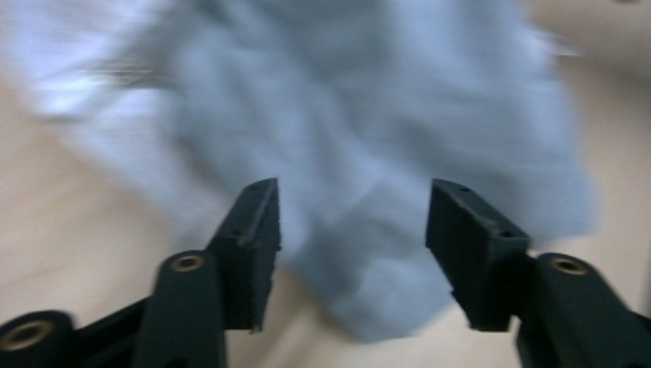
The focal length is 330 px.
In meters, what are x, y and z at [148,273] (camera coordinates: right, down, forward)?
(-0.076, 0.038, 0.141)

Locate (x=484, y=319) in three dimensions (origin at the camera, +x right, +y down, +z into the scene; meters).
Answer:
(0.034, 0.029, 0.070)

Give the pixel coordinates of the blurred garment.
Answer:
(369, 154)

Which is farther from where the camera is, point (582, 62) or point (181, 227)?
point (582, 62)

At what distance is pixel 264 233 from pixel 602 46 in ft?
1.013

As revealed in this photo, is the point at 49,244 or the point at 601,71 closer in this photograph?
the point at 49,244

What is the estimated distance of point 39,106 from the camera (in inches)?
6.28

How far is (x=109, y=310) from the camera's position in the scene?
13.3 cm

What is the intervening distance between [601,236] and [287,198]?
179 millimetres

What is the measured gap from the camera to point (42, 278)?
13.3 cm

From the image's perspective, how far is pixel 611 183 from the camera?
0.203m

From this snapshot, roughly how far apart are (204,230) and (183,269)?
0.305ft

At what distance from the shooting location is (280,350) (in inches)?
5.45

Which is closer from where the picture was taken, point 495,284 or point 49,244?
point 495,284

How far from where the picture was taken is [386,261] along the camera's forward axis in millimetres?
153

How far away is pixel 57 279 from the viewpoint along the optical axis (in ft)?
0.440

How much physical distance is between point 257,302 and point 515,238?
0.054m

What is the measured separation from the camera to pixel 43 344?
0.051m
